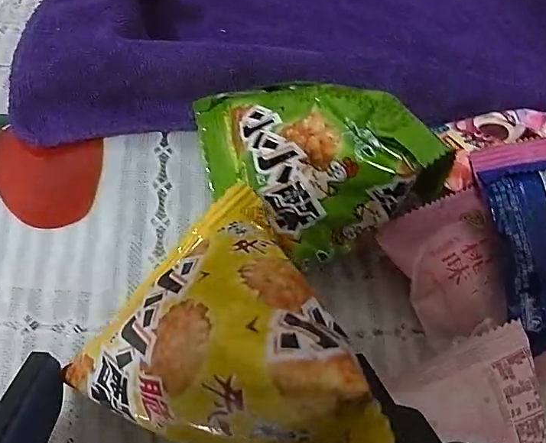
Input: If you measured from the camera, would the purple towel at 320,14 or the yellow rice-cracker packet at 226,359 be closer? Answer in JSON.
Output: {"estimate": "yellow rice-cracker packet"}
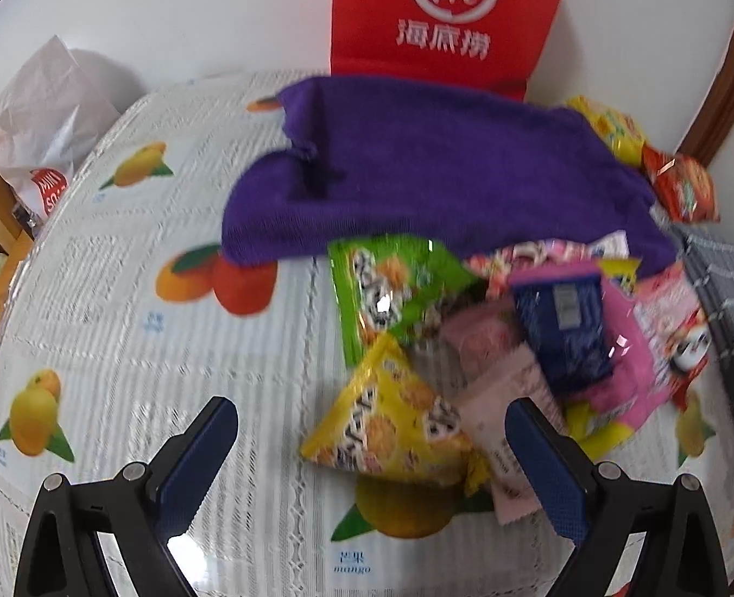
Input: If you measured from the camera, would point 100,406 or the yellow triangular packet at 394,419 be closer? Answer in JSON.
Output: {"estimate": "yellow triangular packet at 394,419"}
